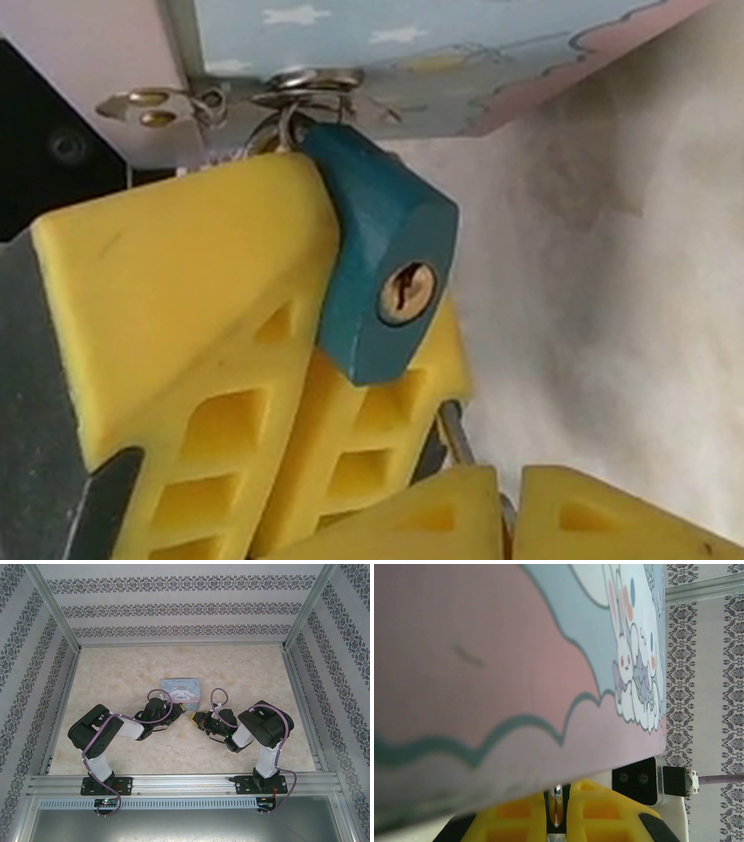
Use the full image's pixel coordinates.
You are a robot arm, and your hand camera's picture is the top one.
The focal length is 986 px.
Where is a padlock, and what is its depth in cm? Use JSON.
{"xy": [378, 250], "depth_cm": 11.3}
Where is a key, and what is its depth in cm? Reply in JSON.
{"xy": [450, 433], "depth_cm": 14.8}
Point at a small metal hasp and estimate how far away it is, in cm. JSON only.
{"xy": [295, 86], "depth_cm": 11.8}
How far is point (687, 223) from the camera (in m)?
0.14
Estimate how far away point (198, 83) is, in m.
0.11
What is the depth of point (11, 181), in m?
0.18
